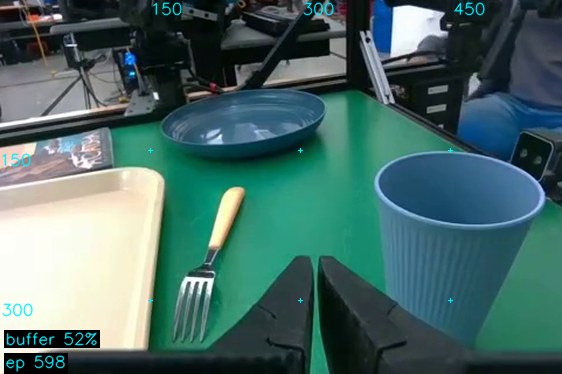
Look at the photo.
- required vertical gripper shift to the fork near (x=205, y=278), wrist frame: down 130 mm
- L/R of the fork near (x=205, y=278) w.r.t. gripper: left
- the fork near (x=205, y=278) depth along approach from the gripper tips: 214 mm
